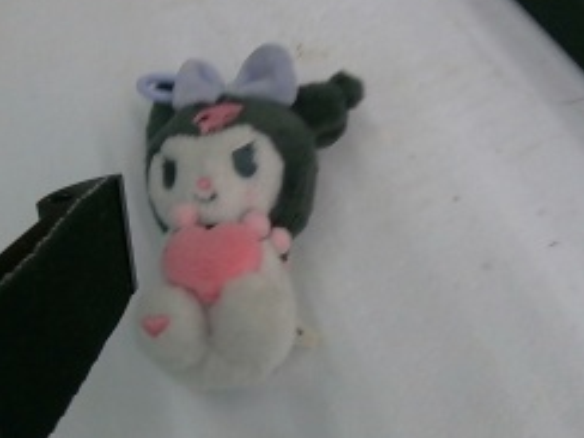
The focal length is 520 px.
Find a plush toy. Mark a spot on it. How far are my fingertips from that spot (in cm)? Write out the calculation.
Where the fingertips would meet: at (354, 214), depth ≈ 11.2 cm
Plush toy: at (238, 132), depth ≈ 17.6 cm
Ahead = object depth − fingertip depth = 17.6 − 11.2 = 6.4 cm
Right of the fingertips ≈ -3.4 cm
Down from the fingertips ≈ -2.3 cm
Straight-line distance = √(ahead² + right² + down²) = √(6.4² + (-3.4)² + (-2.3)²) = 7.6 cm
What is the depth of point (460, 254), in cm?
21.5
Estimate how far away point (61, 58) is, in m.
0.26
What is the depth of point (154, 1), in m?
0.28
